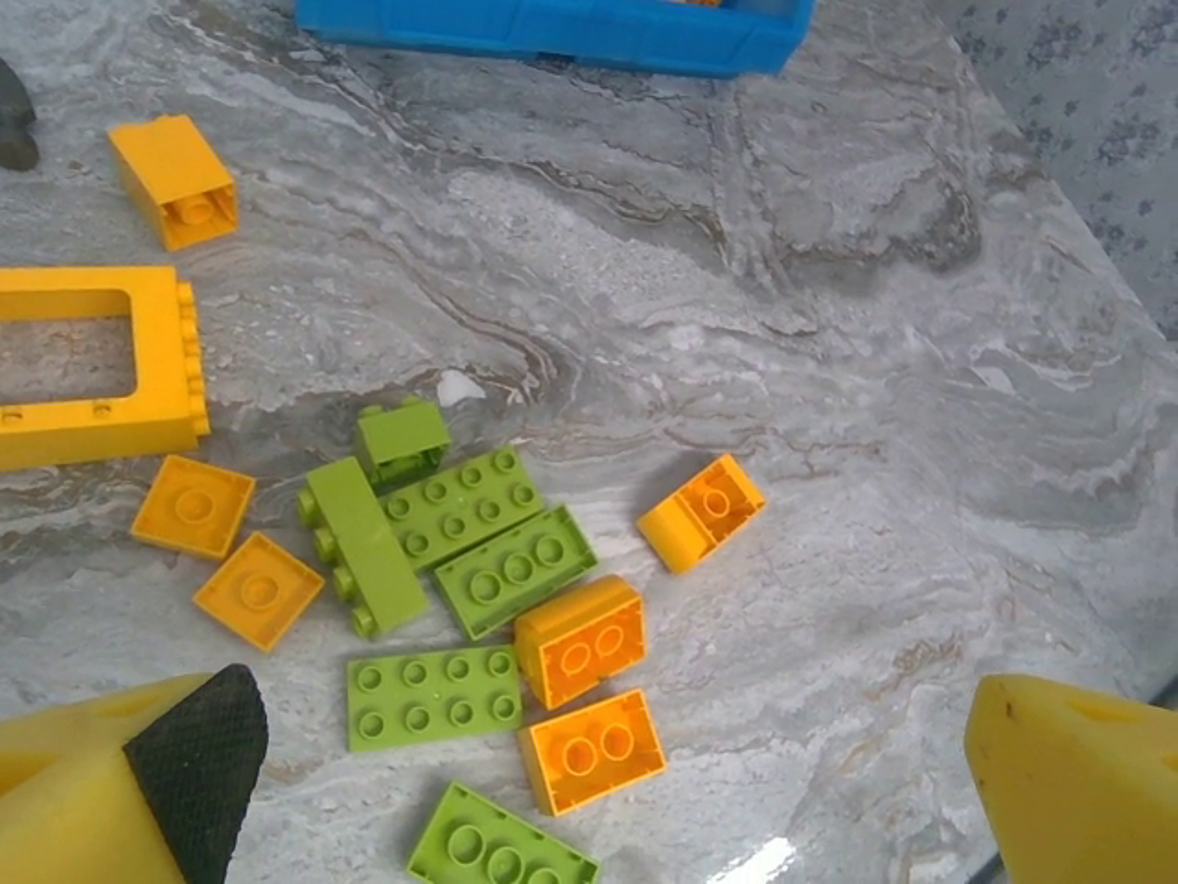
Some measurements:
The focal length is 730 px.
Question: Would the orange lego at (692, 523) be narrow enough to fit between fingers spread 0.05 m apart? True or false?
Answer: true

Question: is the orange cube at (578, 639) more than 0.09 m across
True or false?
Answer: false

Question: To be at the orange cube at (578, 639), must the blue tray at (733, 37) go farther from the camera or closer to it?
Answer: closer

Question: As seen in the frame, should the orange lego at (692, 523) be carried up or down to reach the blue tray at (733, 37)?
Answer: up

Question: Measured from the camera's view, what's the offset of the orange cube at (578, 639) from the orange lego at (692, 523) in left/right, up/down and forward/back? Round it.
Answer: left by 0.05 m, down by 0.04 m and back by 0.05 m

